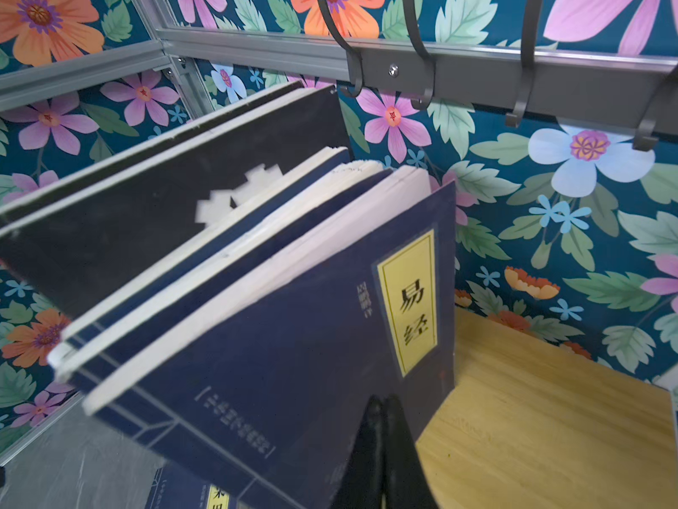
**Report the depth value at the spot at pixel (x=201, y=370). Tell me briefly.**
9.8 cm, roughly.

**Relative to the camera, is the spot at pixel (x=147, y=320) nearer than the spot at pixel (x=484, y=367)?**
yes

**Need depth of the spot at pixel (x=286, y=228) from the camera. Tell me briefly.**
Depth: 11.7 cm.

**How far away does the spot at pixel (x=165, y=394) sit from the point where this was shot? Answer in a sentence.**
I'd estimate 9.4 cm.

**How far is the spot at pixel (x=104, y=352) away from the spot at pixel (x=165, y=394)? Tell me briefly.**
Roughly 2.2 cm.

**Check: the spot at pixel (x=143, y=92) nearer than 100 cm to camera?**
yes

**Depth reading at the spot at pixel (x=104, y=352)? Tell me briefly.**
9.8 cm or so.

